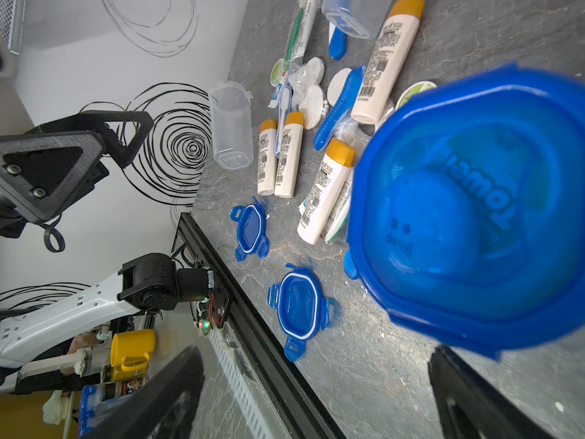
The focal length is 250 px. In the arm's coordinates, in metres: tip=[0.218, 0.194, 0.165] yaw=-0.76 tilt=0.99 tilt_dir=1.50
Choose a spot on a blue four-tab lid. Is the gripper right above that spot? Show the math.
Blue four-tab lid: pixel (503, 225)
Going straight down, the gripper lands at: (449, 318)
Offset right in the image: about 0.063 m
Offset up in the image: about 0.042 m
Image right, in the arm's axes = (cos(yaw), sin(yaw)) = (cos(-0.76), sin(-0.76)) = (0.725, -0.689)
Image up, in the arm's axes = (-sin(yaw), cos(yaw)) = (0.689, 0.725)
Move = offset right * image right + offset up * image up = 0.063 * (0.725, -0.689) + 0.042 * (0.689, 0.725) = (0.075, -0.013) m
New position = tip + move = (0.218, 0.194) + (0.075, -0.013) = (0.293, 0.181) m
Distance to move = sqrt(0.075^2 + (-0.013)^2) = 0.076 m
Lined up (within 0.02 m)? 0.076 >= 0.02, so no
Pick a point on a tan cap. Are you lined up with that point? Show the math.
Tan cap: pixel (269, 124)
Going straight down, the gripper lands at: (449, 318)
Offset right in the image: about -0.245 m
Offset up in the image: about 0.267 m
Image right, in the arm's axes = (cos(yaw), sin(yaw)) = (cos(-0.76), sin(-0.76)) = (0.725, -0.689)
Image up, in the arm's axes = (-sin(yaw), cos(yaw)) = (0.689, 0.725)
Move = offset right * image right + offset up * image up = -0.245 * (0.725, -0.689) + 0.267 * (0.689, 0.725) = (0.006, 0.362) m
New position = tip + move = (0.218, 0.194) + (0.006, 0.362) = (0.224, 0.556) m
Distance to move = sqrt(0.006^2 + 0.362^2) = 0.362 m
Lined up (within 0.02 m)? 0.362 >= 0.02, so no
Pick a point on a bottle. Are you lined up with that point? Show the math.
Bottle: pixel (398, 31)
Going straight down, the gripper lands at: (449, 318)
Offset right in the image: about -0.010 m
Offset up in the image: about 0.261 m
Image right, in the arm's axes = (cos(yaw), sin(yaw)) = (cos(-0.76), sin(-0.76)) = (0.725, -0.689)
Image up, in the arm's axes = (-sin(yaw), cos(yaw)) = (0.689, 0.725)
Move = offset right * image right + offset up * image up = -0.010 * (0.725, -0.689) + 0.261 * (0.689, 0.725) = (0.173, 0.196) m
New position = tip + move = (0.218, 0.194) + (0.173, 0.196) = (0.391, 0.390) m
Distance to move = sqrt(0.173^2 + 0.196^2) = 0.261 m
Lined up (within 0.02 m)? 0.261 >= 0.02, so no
